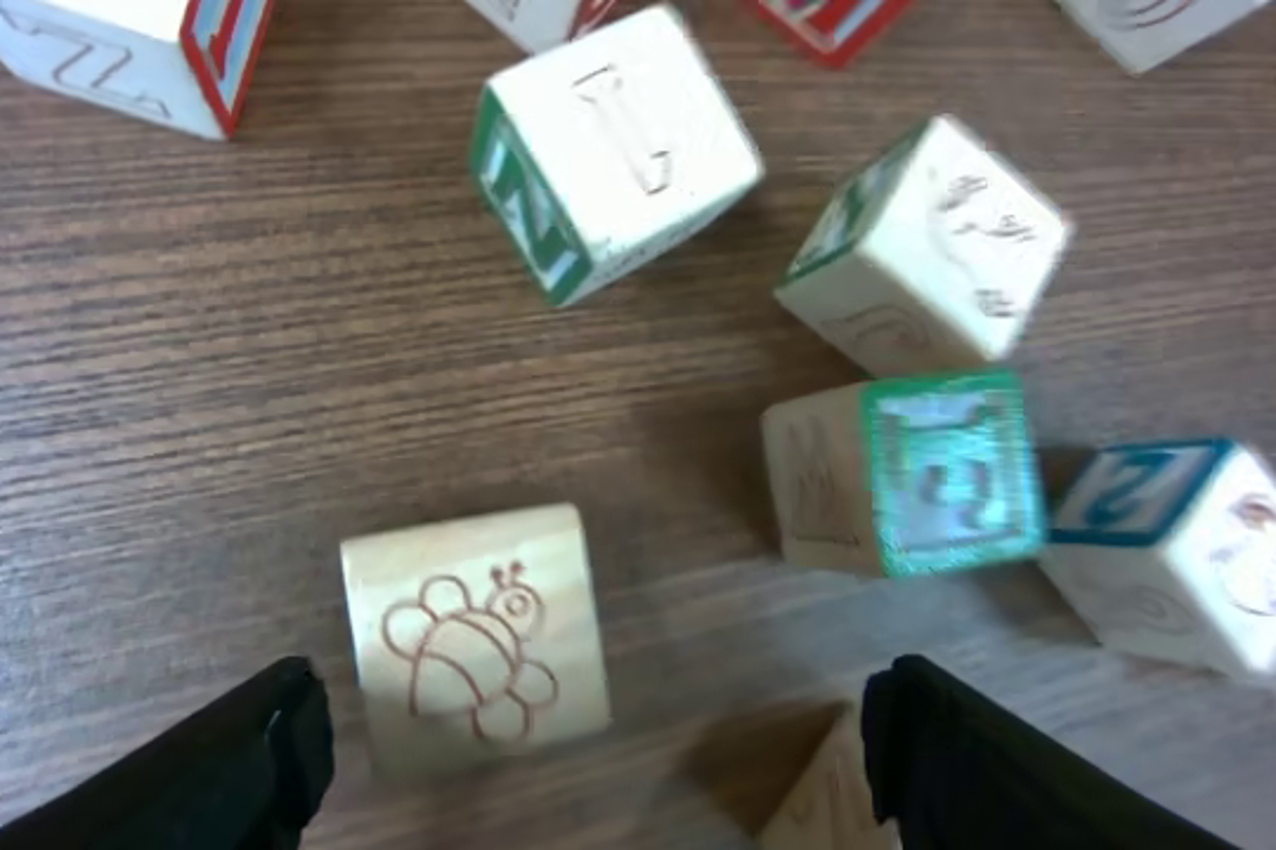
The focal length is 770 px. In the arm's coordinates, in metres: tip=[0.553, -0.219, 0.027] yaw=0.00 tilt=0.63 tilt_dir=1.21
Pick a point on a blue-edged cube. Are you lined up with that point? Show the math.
Blue-edged cube: pixel (1175, 532)
Going straight down, the gripper lands at: (588, 686)
Error right in the picture ≈ 0.102 m
Error up in the picture ≈ 0.021 m
Picture right, in the arm's axes = (cos(yaw), sin(yaw)) = (cos(0.00), sin(0.00)) = (1.000, 0.000)
Picture up, in the arm's axes = (-sin(yaw), cos(yaw)) = (0.000, 1.000)
Move = error right × picture right + error up × picture up = 0.102 × (1.000, 0.000) + 0.021 × (0.000, 1.000) = (0.102, 0.021) m
Goal = tip + move = (0.553, -0.219) + (0.102, 0.021) = (0.655, -0.198) m
Distance to move = √(0.102² + 0.021²) = 0.104 m
Lined up (within 0.02 m)? 0.104 ≥ 0.02, so no
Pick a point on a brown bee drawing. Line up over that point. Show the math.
Brown bee drawing: pixel (471, 643)
Going straight down, the gripper lands at: (588, 686)
Error right in the picture ≈ -0.016 m
Error up in the picture ≈ 0.006 m
Picture right, in the arm's axes = (cos(yaw), sin(yaw)) = (cos(0.00), sin(0.00)) = (1.000, 0.000)
Picture up, in the arm's axes = (-sin(yaw), cos(yaw)) = (0.000, 1.000)
Move = error right × picture right + error up × picture up = -0.016 × (1.000, 0.000) + 0.006 × (0.000, 1.000) = (-0.016, 0.006) m
Goal = tip + move = (0.553, -0.219) + (-0.016, 0.006) = (0.537, -0.213) m
Distance to move = √((-0.016)² + 0.006²) = 0.017 m
Lined up to begin with (within 0.02 m)? 0.017 < 0.02, so yes
